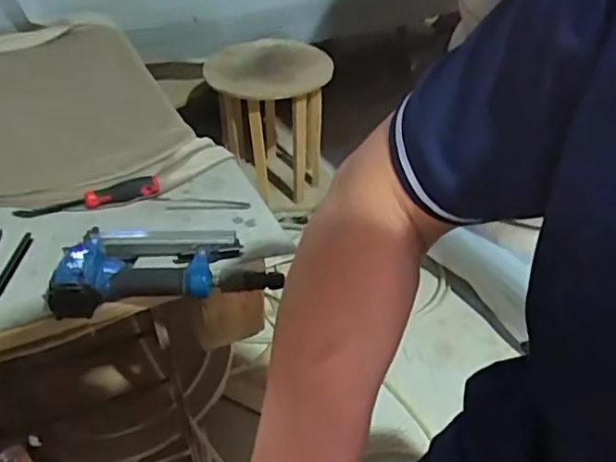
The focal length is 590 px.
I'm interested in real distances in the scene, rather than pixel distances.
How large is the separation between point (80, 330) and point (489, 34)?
547 millimetres

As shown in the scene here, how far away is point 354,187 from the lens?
386 mm

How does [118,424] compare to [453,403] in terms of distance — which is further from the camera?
[453,403]

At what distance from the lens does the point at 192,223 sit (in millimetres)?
788

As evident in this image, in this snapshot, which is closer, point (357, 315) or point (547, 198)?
point (547, 198)

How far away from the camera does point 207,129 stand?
1.55m

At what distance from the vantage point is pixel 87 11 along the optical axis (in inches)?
50.12

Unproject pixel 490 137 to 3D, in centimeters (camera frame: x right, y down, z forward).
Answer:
(9.8, -5.0, 31.8)

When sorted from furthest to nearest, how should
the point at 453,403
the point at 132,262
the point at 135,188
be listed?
the point at 453,403 > the point at 135,188 > the point at 132,262

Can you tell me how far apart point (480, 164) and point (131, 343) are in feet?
2.61

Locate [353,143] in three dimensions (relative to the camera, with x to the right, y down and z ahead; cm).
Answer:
(13.8, -26.5, 179.8)

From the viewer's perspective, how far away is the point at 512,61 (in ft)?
0.99

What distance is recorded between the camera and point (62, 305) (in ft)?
2.07

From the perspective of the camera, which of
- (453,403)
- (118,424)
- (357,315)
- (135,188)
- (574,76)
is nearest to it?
(574,76)

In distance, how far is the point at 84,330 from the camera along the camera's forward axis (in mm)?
675

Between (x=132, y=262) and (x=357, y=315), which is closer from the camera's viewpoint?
(x=357, y=315)

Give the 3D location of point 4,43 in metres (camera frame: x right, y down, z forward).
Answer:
(-0.690, -0.425, 1.330)

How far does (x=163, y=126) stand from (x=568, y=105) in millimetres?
783

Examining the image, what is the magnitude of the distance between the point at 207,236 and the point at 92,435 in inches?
18.21

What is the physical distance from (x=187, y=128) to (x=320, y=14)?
70.1 centimetres

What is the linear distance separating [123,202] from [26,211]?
0.14 m

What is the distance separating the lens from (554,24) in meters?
0.28

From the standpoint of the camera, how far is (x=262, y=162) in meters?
1.49
